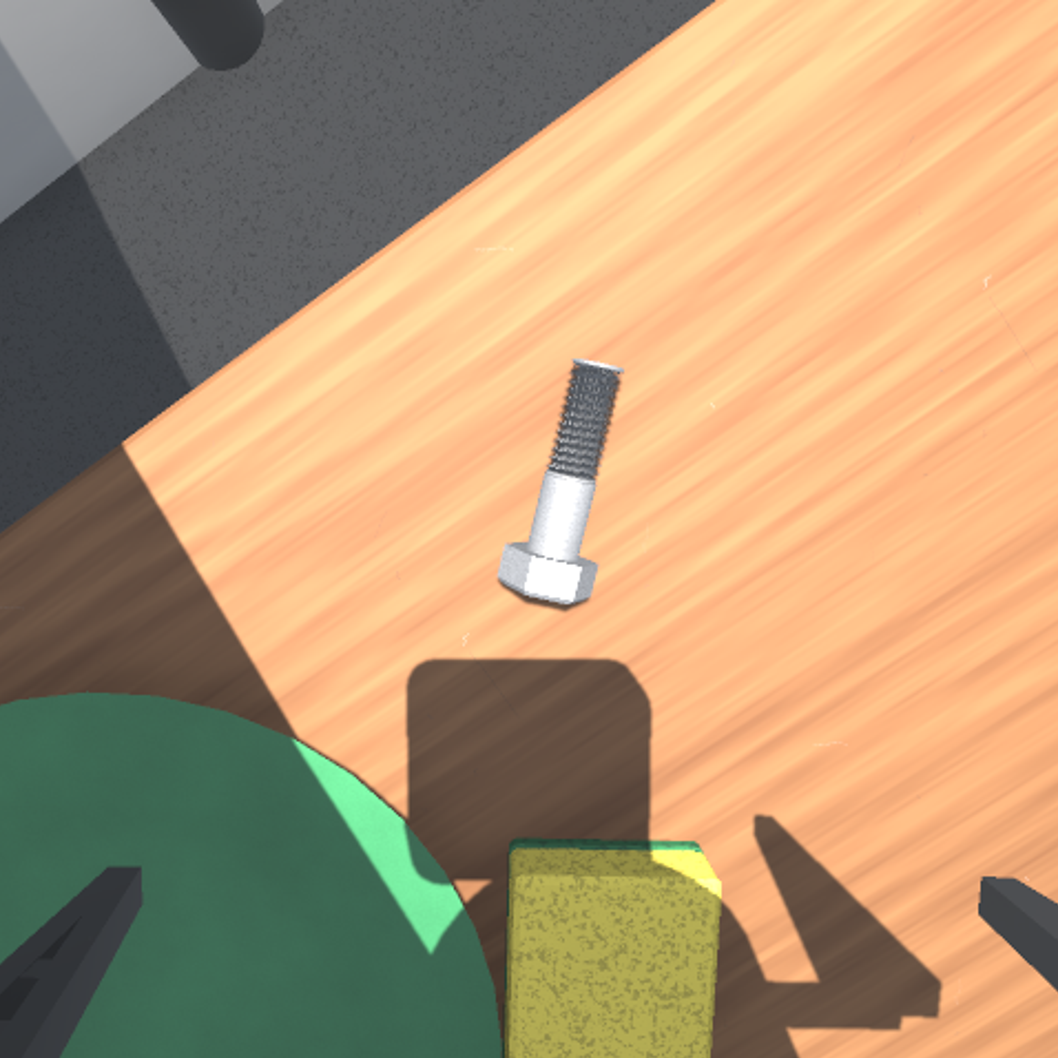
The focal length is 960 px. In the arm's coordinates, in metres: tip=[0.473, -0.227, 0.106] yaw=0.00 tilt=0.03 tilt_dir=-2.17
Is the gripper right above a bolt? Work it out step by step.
Bolt: at (565, 496)
Where the gripper would land: (487, 581)
Error right in the image: about 0.020 m
Error up in the image: about 0.030 m
Image right, in the arm's axes = (cos(yaw), sin(yaw)) = (cos(0.00), sin(0.00)) = (1.000, 0.000)
Image up, in the arm's axes = (-sin(yaw), cos(yaw)) = (0.000, 1.000)
Move = error right * image right + error up * image up = 0.020 * (1.000, 0.000) + 0.030 * (0.000, 1.000) = (0.020, 0.030) m
Target = tip + move = (0.473, -0.227) + (0.020, 0.030) = (0.493, -0.197) m
Length of the move = sqrt(0.020^2 + 0.030^2) = 0.036 m
Lined up (within 0.02 m)? 0.036 >= 0.02, so no
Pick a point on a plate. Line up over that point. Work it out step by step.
Plate: at (220, 935)
Where the gripper would land: (487, 581)
Error right in the image: about -0.086 m
Error up in the image: about -0.119 m
Image right, in the arm's axes = (cos(yaw), sin(yaw)) = (cos(0.00), sin(0.00)) = (1.000, 0.000)
Image up, in the arm's axes = (-sin(yaw), cos(yaw)) = (0.000, 1.000)
Move = error right * image right + error up * image up = -0.086 * (1.000, 0.000) + (-0.119) * (0.000, 1.000) = (-0.086, -0.119) m
Target = tip + move = (0.473, -0.227) + (-0.086, -0.119) = (0.387, -0.346) m
Length of the move = sqrt((-0.086)^2 + (-0.119)^2) = 0.147 m
Lined up to begin with (within 0.02 m)? 0.147 >= 0.02, so no
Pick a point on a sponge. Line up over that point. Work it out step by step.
Sponge: at (609, 950)
Where the gripper would land: (487, 581)
Error right in the image: about 0.038 m
Error up in the image: about -0.108 m
Image right, in the arm's axes = (cos(yaw), sin(yaw)) = (cos(0.00), sin(0.00)) = (1.000, 0.000)
Image up, in the arm's axes = (-sin(yaw), cos(yaw)) = (0.000, 1.000)
Move = error right * image right + error up * image up = 0.038 * (1.000, 0.000) + (-0.108) * (0.000, 1.000) = (0.038, -0.108) m
Target = tip + move = (0.473, -0.227) + (0.038, -0.108) = (0.511, -0.335) m
Length of the move = sqrt(0.038^2 + (-0.108)^2) = 0.114 m
Lined up to begin with (within 0.02 m)? 0.114 >= 0.02, so no
